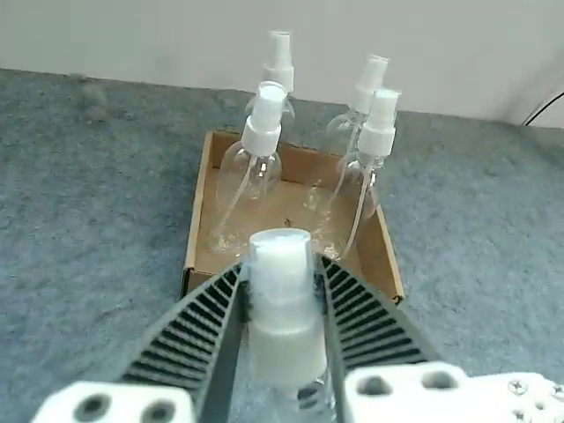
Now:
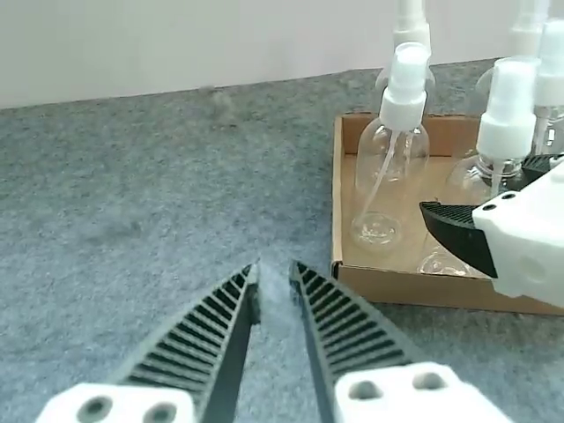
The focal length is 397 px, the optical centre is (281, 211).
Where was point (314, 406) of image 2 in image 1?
hidden
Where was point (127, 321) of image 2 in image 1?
out of view
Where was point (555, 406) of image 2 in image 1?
hidden
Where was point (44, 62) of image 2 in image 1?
out of view
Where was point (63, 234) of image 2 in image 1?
out of view
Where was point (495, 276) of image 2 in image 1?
hidden
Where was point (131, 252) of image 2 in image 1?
out of view
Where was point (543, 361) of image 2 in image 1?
hidden
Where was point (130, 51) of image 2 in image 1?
out of view
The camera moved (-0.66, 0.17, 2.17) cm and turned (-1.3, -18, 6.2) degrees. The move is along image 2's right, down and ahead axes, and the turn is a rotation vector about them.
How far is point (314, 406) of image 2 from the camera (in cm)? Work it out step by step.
Match in image 1: hidden, so can't triangulate
Depth by eye: about 21.7 cm
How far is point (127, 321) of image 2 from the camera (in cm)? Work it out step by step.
Match in image 1: out of view, so can't triangulate
Depth by eye: about 25.5 cm
